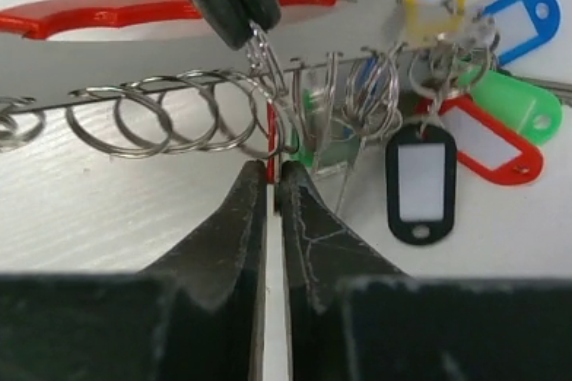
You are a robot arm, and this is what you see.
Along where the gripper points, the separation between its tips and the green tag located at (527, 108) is 3.9 cm.
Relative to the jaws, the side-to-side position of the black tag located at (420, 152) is 4.7 cm right.
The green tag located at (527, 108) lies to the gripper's right.
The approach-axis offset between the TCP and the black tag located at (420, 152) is 2.5 cm.
